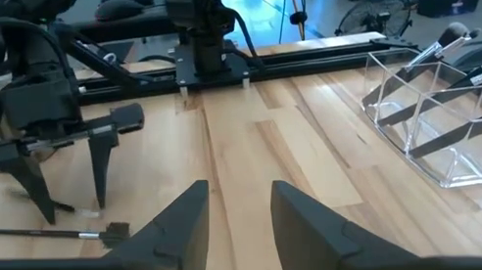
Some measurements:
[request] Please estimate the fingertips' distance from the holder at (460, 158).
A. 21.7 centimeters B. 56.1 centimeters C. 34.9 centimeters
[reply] C
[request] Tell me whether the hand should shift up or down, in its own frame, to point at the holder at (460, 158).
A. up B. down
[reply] B
